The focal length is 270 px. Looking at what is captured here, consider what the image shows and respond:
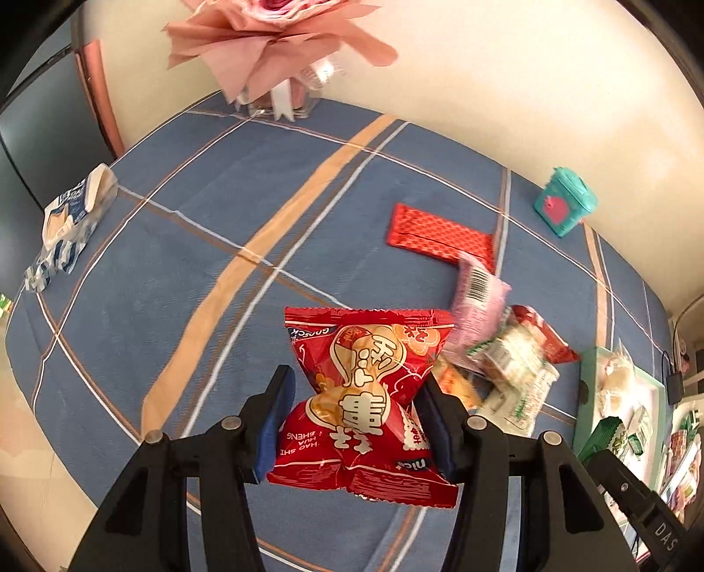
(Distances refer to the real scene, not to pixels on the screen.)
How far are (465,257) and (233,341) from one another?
0.223 metres

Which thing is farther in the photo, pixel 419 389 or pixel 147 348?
pixel 147 348

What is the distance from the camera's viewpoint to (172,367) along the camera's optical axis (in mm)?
189

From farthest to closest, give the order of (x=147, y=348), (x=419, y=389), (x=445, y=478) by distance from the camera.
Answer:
(x=147, y=348) > (x=419, y=389) > (x=445, y=478)

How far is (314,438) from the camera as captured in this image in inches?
3.01

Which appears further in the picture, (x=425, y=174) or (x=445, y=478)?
(x=425, y=174)

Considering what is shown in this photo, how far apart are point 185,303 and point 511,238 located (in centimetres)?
37.4

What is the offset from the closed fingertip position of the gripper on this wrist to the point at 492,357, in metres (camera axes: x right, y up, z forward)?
(0.109, -0.008, 0.054)

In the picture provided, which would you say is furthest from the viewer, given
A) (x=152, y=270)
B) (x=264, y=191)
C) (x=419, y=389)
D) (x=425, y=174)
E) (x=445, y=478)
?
(x=425, y=174)

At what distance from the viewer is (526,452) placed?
5.9 cm

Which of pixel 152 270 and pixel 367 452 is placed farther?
pixel 152 270

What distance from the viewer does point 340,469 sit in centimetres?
7.5

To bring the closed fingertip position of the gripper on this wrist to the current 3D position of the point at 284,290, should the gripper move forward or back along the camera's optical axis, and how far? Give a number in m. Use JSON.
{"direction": "forward", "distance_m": 0.102}

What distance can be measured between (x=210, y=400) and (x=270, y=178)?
0.252 metres

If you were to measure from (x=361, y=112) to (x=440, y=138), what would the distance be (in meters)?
0.148

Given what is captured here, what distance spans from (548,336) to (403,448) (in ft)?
0.691

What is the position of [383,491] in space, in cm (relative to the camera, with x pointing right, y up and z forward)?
(1.1, -6.4, 7.5)

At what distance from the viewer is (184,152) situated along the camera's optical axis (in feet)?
1.024

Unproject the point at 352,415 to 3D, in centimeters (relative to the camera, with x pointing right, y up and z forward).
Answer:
(0.1, -3.4, 7.6)

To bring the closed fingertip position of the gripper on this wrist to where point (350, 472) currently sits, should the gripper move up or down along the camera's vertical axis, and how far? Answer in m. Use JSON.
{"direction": "down", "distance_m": 0.021}

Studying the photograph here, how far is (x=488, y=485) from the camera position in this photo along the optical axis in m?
0.048

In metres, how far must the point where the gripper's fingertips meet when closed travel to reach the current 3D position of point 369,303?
0.113

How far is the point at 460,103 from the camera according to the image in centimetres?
35.9

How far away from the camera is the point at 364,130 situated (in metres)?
0.364

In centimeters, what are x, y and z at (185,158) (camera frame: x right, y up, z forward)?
(-24.7, 21.4, 30.5)

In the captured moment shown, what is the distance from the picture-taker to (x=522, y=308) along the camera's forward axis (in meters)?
0.207

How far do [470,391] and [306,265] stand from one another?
0.588ft
